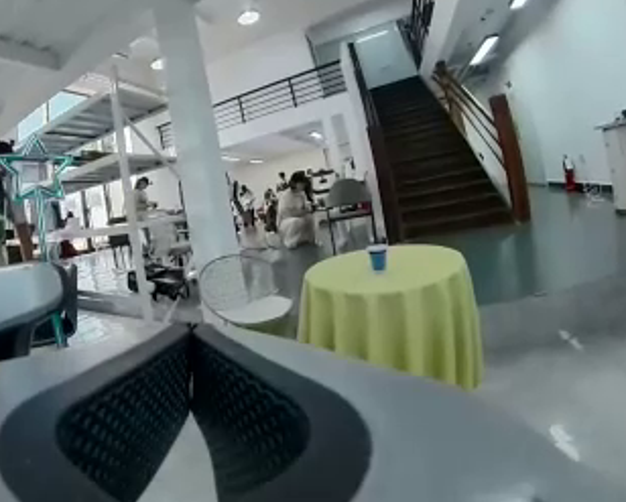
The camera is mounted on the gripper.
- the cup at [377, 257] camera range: 4 feet
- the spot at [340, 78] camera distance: 22 feet
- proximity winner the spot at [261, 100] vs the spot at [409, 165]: the spot at [409, 165]
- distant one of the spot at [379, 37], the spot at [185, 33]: the spot at [379, 37]
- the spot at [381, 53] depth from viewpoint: 23 feet
